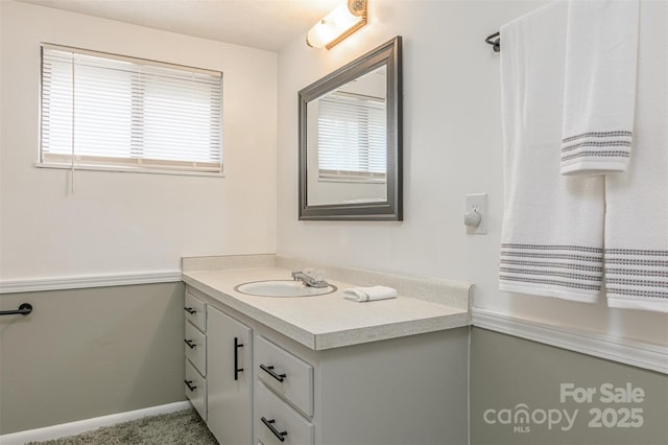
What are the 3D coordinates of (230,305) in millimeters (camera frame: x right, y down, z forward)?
(-413, 330, 1710)

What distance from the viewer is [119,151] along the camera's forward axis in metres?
2.32

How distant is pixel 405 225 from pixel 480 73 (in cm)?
60

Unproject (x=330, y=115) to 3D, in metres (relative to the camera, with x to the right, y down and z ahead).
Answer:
(-0.02, -0.53, 2.14)

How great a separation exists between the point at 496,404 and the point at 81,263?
6.71 feet

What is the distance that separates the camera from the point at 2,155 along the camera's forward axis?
2045 millimetres

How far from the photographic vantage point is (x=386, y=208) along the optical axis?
1.72 m

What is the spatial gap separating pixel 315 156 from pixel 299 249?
55 cm

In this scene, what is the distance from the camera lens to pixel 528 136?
110cm

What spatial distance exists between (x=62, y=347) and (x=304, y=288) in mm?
1298

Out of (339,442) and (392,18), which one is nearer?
(339,442)

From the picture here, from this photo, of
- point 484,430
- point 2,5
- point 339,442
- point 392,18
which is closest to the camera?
point 339,442

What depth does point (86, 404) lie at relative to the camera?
2230 mm

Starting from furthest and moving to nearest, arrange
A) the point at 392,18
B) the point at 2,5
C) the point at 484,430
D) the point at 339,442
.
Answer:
the point at 2,5 → the point at 392,18 → the point at 484,430 → the point at 339,442

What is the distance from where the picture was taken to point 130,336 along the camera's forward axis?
7.68 feet

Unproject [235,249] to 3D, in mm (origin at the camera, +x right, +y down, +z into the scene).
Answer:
(-600, 162, 2613)

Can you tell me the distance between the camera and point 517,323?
1238 mm

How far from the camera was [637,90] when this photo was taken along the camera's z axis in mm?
879

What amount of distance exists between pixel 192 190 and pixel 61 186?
643 mm

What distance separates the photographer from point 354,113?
6.43 ft

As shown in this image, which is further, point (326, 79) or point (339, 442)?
point (326, 79)

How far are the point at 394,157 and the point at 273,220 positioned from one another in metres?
1.24

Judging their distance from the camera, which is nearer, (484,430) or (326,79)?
(484,430)
